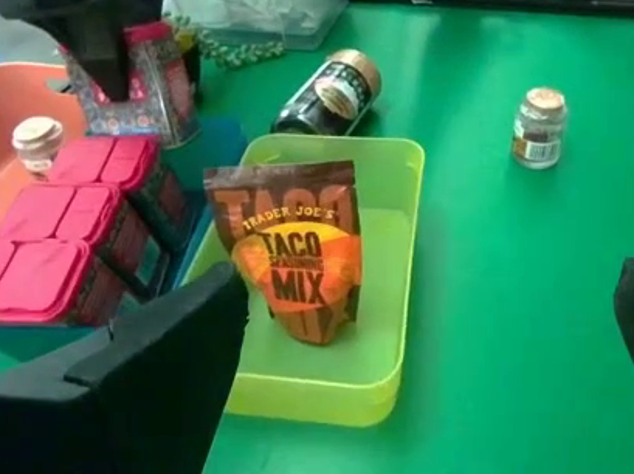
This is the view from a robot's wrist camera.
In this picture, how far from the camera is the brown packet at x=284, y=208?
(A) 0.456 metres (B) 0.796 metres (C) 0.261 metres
(C) 0.261 metres
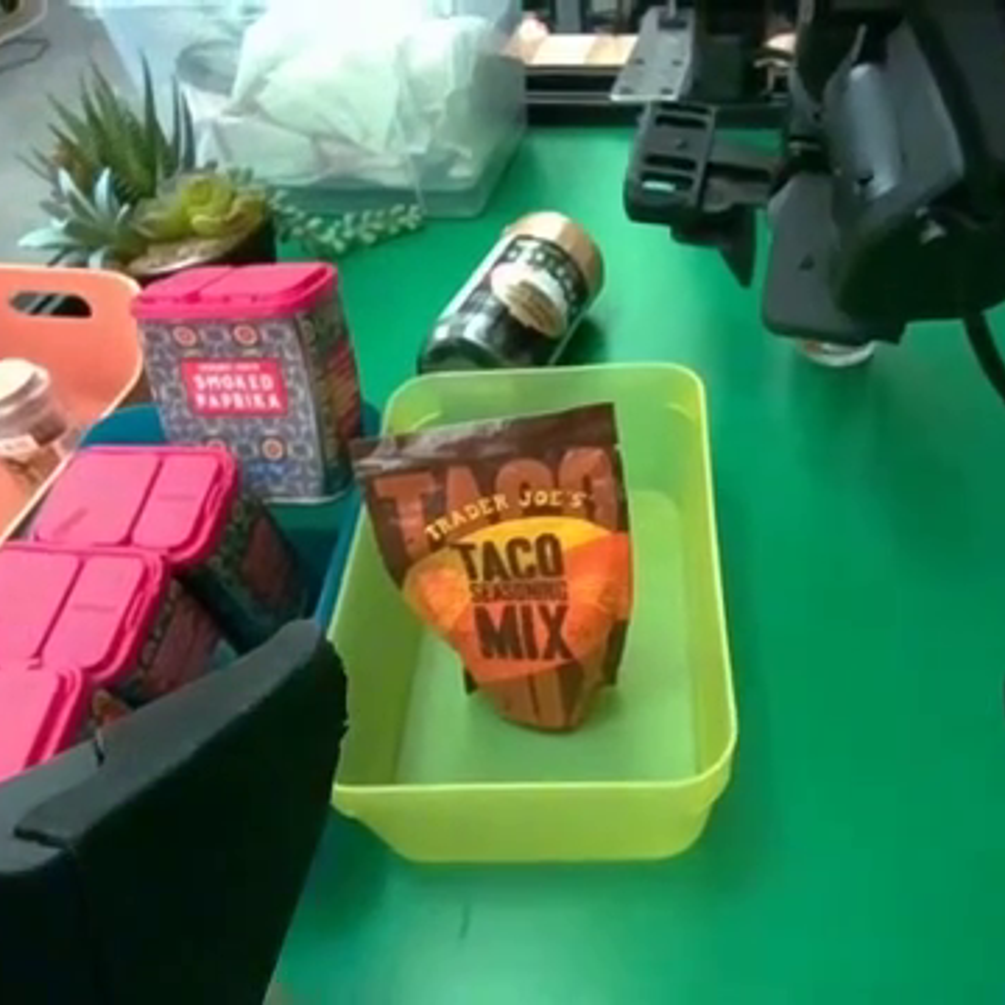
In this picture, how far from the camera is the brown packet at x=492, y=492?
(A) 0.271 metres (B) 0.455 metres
(A) 0.271 metres
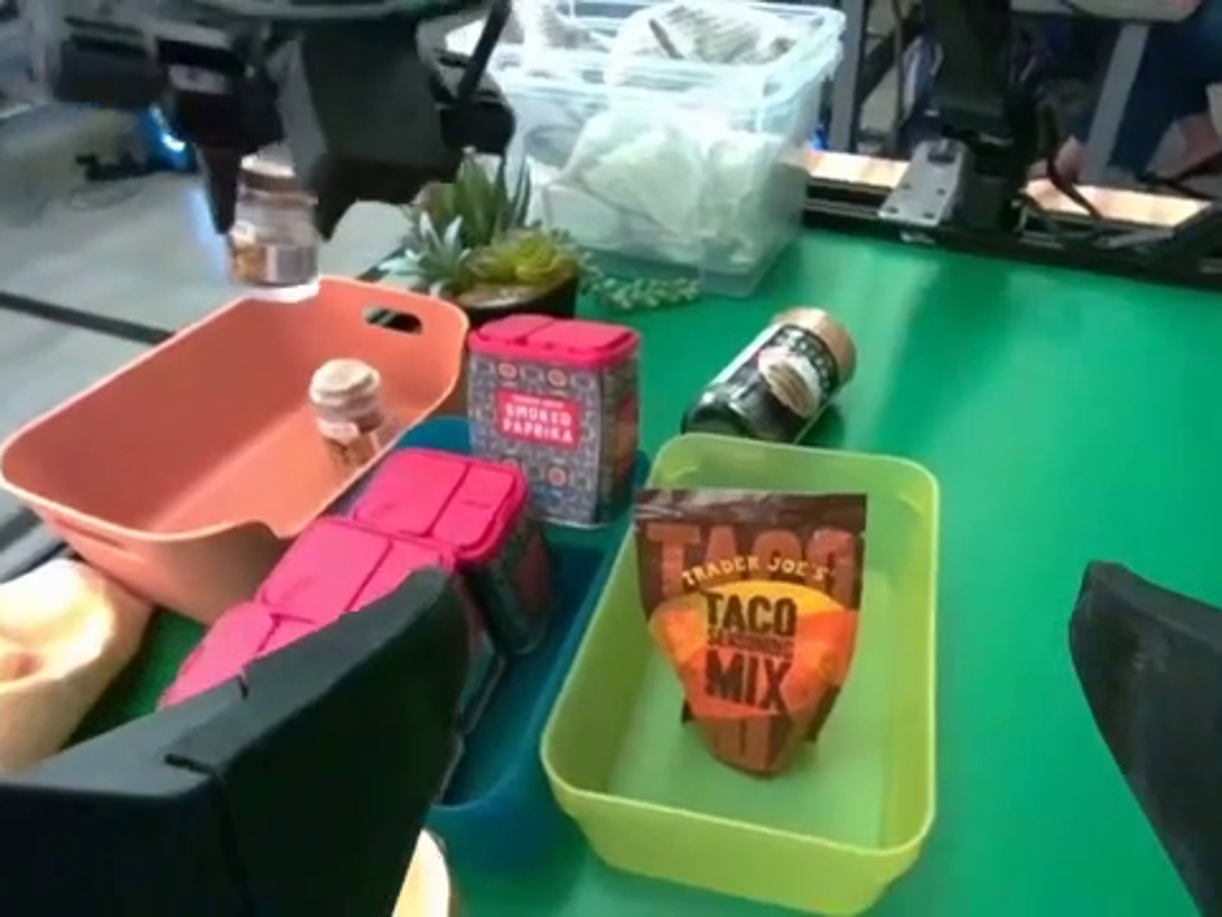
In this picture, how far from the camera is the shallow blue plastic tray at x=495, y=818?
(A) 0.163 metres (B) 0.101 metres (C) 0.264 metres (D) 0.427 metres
(C) 0.264 metres
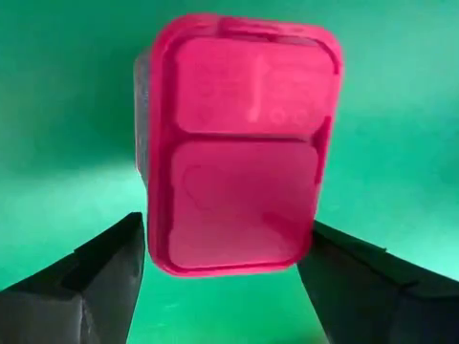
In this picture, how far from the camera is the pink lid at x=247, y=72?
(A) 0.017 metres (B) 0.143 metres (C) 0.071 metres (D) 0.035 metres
(C) 0.071 metres
